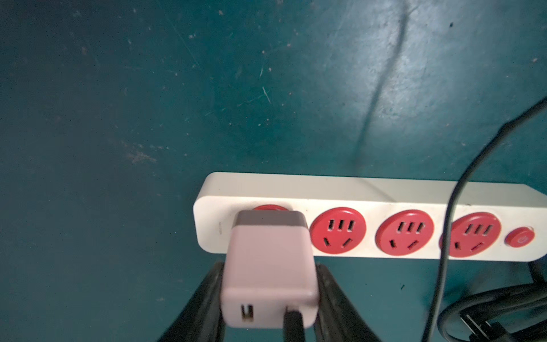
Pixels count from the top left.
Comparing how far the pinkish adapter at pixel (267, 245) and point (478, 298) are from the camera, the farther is point (478, 298).
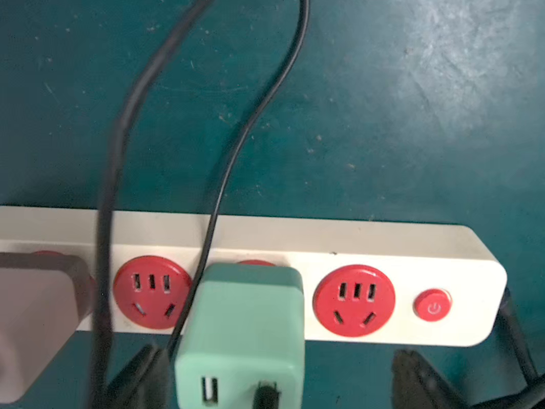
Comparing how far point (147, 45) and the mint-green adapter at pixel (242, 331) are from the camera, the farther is point (147, 45).
